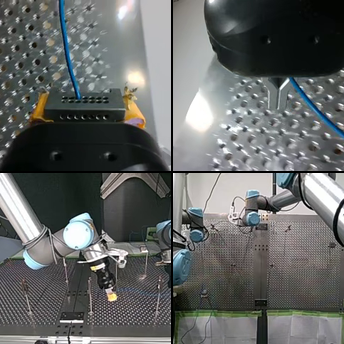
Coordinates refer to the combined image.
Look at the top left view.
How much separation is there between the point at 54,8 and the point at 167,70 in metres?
0.161

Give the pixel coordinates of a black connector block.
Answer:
(83, 107)

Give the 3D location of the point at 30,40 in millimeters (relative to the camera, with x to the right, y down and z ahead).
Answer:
(-64, -53, 250)

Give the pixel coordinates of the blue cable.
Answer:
(67, 45)

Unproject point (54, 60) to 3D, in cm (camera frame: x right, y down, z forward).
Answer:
(-3.7, -2.9, 25.5)

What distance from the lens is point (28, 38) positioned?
250 millimetres

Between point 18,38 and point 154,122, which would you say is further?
point 154,122

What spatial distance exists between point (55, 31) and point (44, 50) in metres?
0.025

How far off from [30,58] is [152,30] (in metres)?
0.155

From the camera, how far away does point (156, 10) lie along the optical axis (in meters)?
0.265

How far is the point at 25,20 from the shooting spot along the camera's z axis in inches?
9.76

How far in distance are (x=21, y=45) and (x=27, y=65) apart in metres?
0.024

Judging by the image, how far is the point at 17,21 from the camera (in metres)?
0.248

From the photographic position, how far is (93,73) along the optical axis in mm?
260

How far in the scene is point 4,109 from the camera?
25.5 cm

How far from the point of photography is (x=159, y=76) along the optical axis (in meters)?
0.277

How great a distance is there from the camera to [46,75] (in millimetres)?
255
